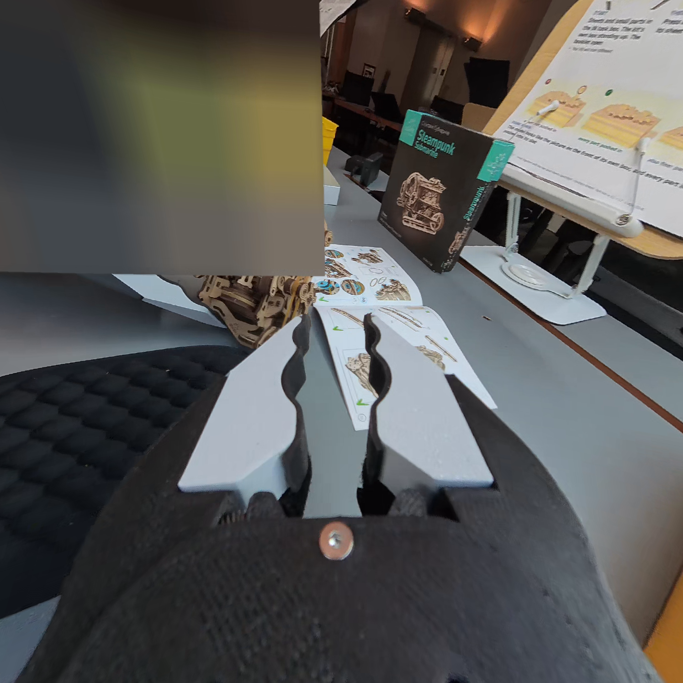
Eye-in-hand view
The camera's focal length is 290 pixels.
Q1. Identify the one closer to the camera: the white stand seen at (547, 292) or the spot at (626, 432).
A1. The spot at (626, 432)

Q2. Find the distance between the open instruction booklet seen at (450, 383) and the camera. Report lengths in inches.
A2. Around 3.6 in

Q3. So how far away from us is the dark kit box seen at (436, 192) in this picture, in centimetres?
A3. Around 40.9 cm

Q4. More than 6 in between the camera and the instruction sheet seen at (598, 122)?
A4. Yep

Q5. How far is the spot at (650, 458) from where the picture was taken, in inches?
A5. Around 10.0 in

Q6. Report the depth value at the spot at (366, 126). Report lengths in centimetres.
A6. Around 292.0 cm

